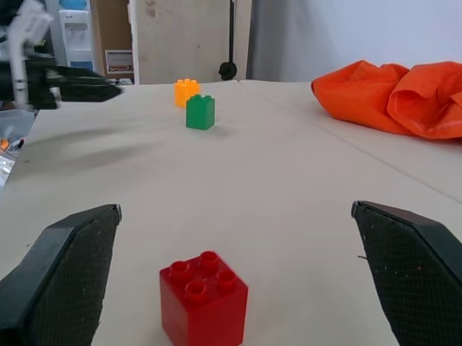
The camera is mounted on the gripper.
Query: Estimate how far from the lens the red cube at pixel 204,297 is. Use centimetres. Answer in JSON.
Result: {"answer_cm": 14.7}
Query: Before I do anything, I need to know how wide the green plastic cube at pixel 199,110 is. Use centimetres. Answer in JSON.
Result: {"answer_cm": 3.9}
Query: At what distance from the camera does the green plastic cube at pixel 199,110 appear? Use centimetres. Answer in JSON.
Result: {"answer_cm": 46.8}
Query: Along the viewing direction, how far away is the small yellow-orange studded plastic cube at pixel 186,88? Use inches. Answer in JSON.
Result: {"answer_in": 22.0}
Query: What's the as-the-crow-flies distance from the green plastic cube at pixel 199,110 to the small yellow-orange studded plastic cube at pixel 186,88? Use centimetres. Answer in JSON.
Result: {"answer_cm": 11.1}
